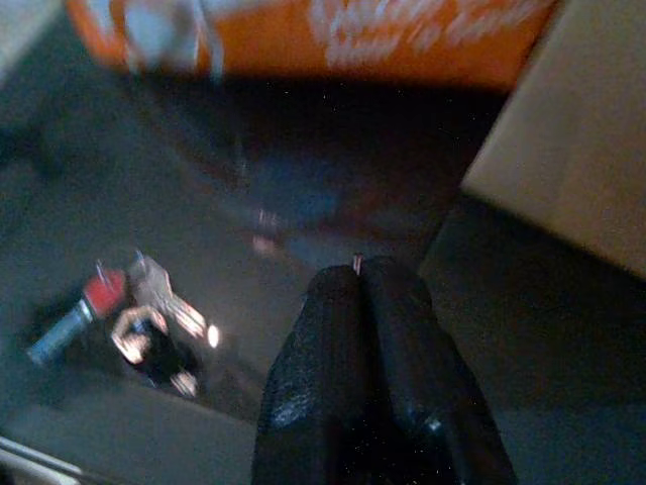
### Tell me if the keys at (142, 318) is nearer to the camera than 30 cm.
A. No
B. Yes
B. Yes

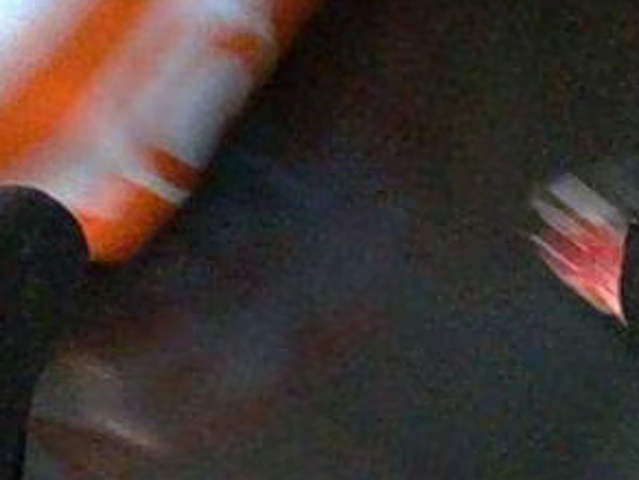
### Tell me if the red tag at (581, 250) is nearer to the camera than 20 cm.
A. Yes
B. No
B. No

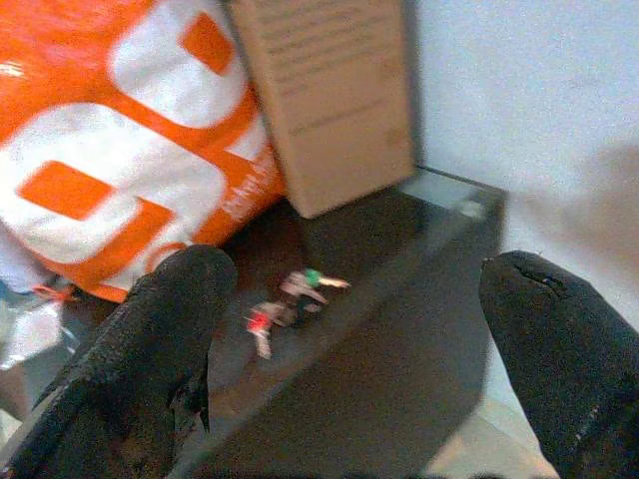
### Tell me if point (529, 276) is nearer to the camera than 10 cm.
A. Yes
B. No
A. Yes

